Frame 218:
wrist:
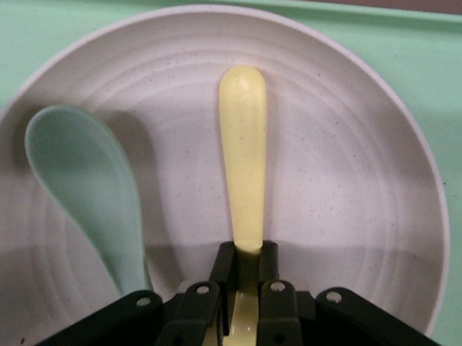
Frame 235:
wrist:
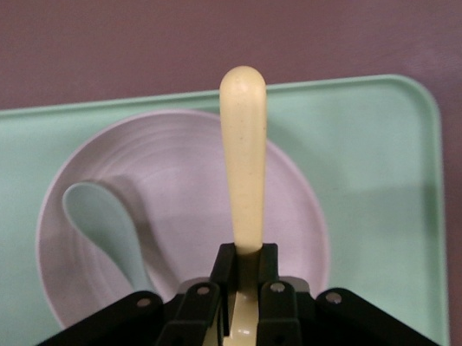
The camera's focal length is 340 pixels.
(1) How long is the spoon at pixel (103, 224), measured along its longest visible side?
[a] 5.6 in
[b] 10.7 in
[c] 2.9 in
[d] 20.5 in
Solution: [c] 2.9 in
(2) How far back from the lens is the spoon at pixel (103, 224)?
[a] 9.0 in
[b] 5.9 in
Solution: [a] 9.0 in
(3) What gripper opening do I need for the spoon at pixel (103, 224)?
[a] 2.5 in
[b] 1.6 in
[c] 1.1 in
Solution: [c] 1.1 in
